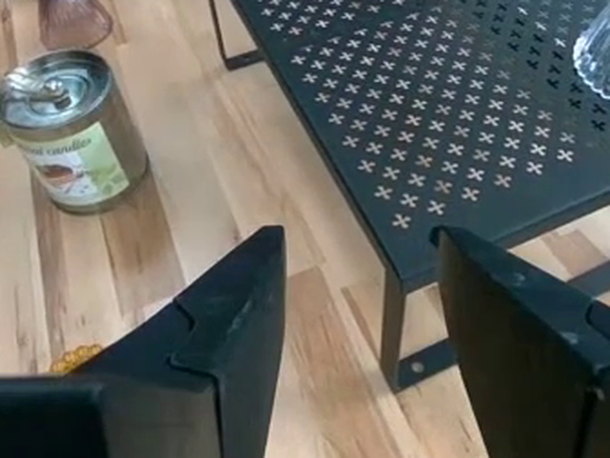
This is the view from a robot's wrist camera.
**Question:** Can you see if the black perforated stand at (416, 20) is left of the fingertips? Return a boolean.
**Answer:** False

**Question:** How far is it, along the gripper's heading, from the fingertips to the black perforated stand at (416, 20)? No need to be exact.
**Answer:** 9 inches.

